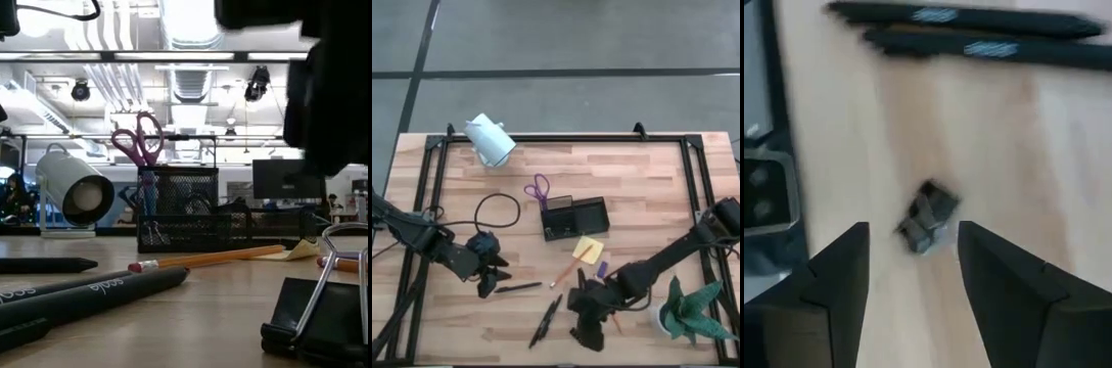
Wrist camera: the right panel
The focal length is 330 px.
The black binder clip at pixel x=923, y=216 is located 4.8 cm from the end effector's fingertips.
